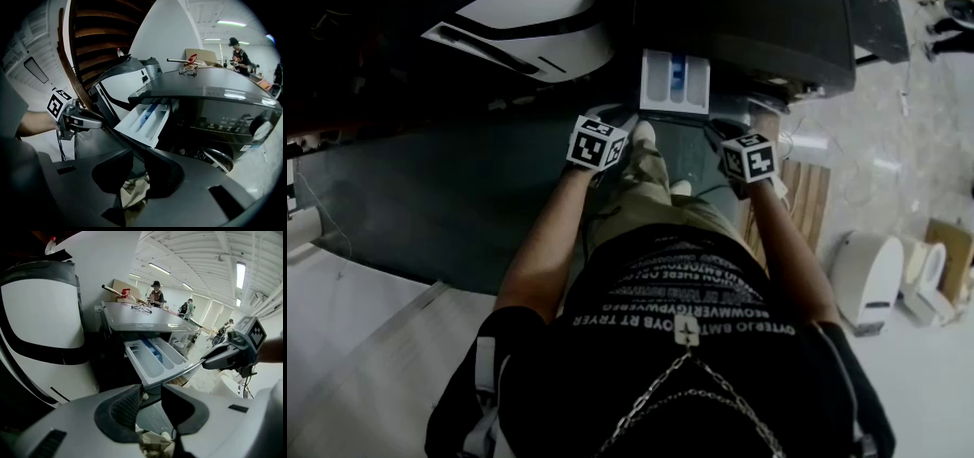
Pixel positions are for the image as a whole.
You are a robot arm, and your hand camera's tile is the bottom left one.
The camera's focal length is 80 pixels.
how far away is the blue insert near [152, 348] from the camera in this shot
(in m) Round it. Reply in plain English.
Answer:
The camera is separated from the blue insert near [152, 348] by 0.2 meters.
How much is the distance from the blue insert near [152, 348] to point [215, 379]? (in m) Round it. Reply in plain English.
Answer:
A straight line from the blue insert near [152, 348] to point [215, 379] would be 2.6 meters long.
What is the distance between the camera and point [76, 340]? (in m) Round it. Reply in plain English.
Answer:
Relative to the camera, point [76, 340] sits at a depth of 0.3 meters.
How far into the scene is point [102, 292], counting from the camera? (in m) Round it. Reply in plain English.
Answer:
The camera sees point [102, 292] at a depth of 1.2 meters.
